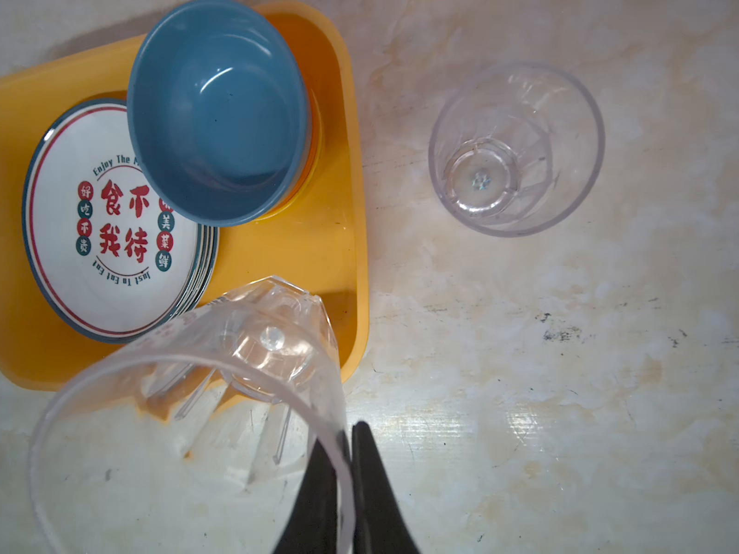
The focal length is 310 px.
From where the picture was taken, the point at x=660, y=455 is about 25.6 centimetres away.
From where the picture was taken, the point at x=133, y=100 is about 17.5 centimetres away.
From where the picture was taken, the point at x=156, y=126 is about 18.8 centimetres away.
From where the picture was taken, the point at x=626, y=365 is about 25.2 centimetres away.
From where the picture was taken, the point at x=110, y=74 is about 22.9 centimetres away.
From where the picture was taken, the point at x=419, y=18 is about 24.6 centimetres away.
